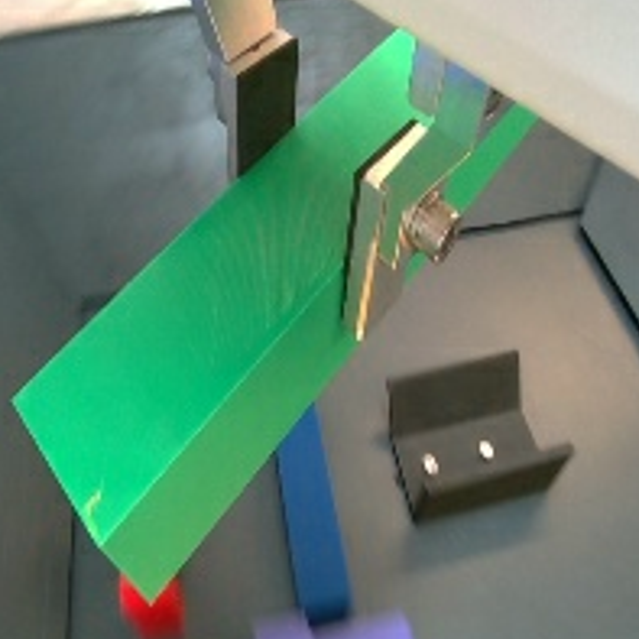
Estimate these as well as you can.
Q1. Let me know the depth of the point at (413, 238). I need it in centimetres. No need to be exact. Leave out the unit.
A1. 12

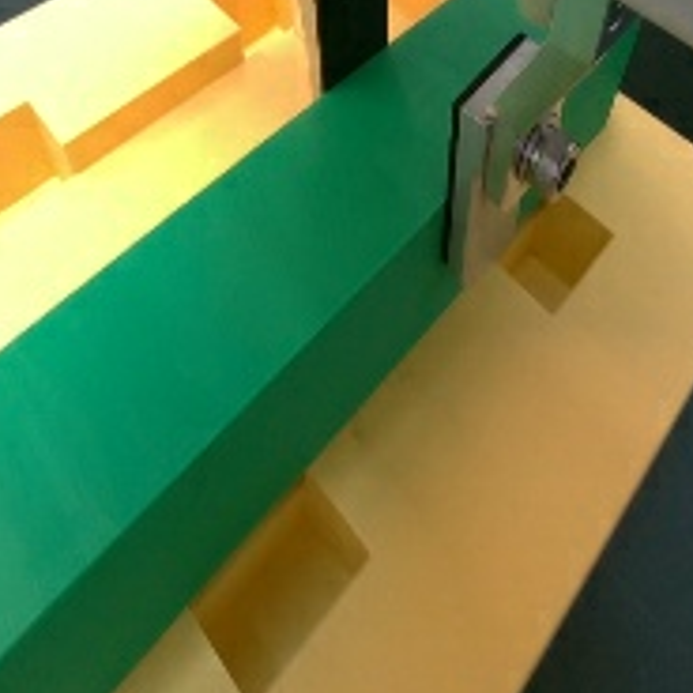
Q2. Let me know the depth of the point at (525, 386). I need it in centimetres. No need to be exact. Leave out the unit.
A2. 15

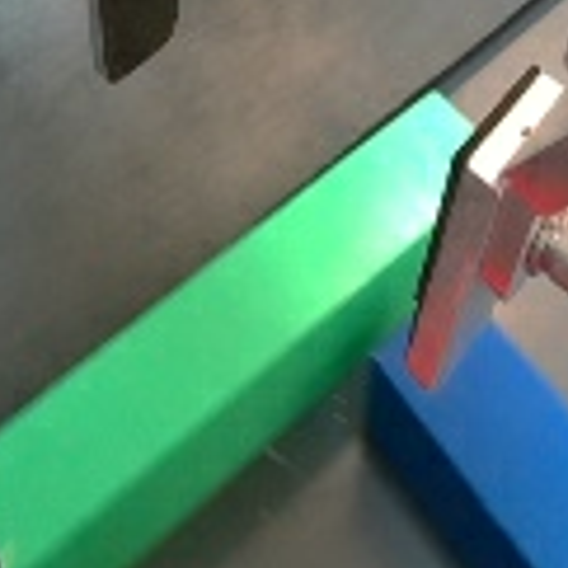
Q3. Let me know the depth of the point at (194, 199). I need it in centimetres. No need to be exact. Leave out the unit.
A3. 29

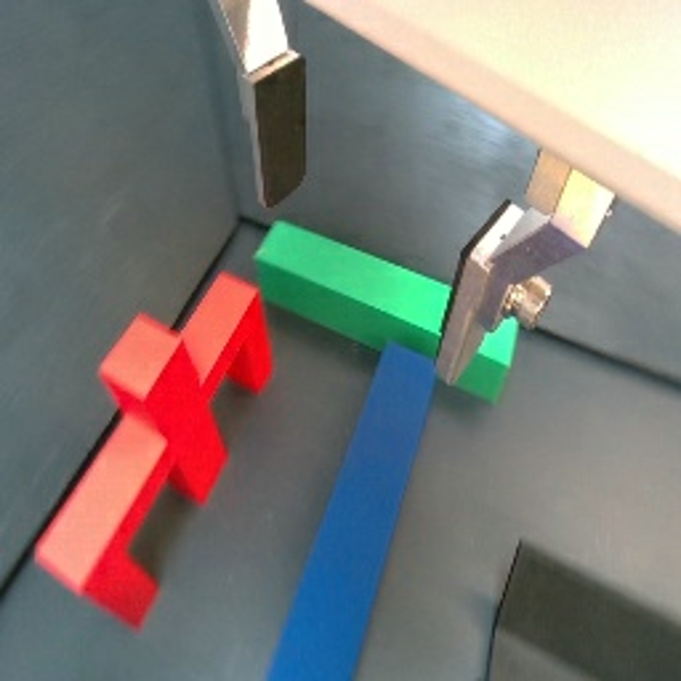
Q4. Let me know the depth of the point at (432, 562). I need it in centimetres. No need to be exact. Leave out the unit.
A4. 26

